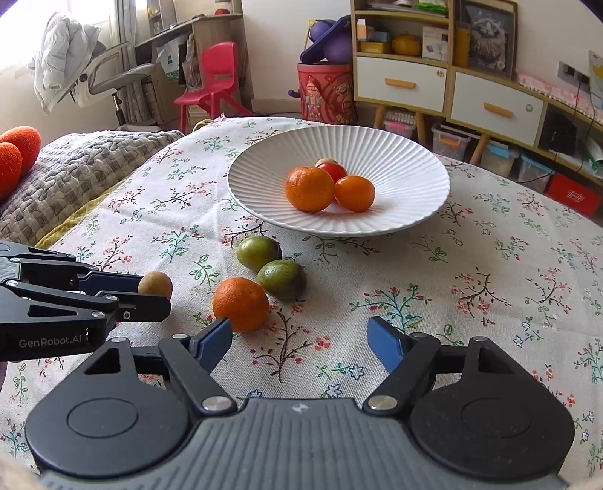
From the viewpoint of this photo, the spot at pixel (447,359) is 7.9 centimeters away.
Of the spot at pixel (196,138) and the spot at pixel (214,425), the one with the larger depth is the spot at pixel (196,138).
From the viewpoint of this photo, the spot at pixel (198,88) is 133.3 centimeters away.
